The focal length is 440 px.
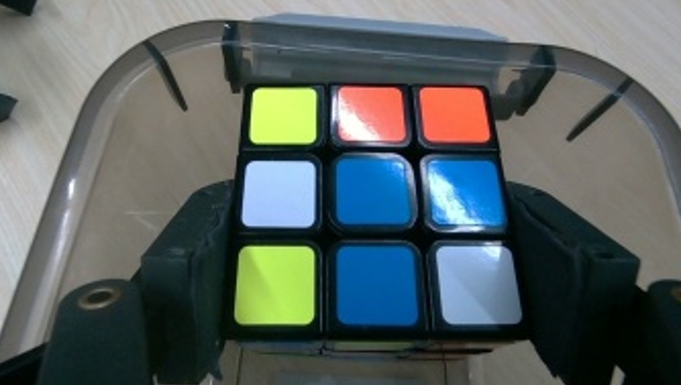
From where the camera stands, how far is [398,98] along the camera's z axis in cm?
10.1

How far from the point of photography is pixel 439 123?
0.098 meters

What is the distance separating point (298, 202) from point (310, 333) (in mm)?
25

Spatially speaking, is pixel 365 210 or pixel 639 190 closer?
pixel 365 210

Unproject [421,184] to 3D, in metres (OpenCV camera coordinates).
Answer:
(0.017, -0.002, 0.093)

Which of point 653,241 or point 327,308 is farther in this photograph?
point 653,241

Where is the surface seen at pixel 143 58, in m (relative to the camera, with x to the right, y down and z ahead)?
(-0.056, -0.038, 0.123)

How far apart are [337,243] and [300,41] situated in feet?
0.230

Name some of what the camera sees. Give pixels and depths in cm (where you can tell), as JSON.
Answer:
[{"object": "clear plastic bin", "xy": [98, 141]}, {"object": "puzzle cube", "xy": [372, 204], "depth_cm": 9.0}]

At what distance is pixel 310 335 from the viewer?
0.263 feet

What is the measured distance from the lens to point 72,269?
10.2 cm

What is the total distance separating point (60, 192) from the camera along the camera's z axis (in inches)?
4.15

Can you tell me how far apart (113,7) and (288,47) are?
8.91 inches

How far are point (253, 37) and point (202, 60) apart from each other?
0.017 metres

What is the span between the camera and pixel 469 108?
0.329 ft

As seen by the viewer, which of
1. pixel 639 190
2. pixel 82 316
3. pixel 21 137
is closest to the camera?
pixel 82 316

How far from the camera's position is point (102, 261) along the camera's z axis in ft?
0.378

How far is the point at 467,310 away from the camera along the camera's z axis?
83mm
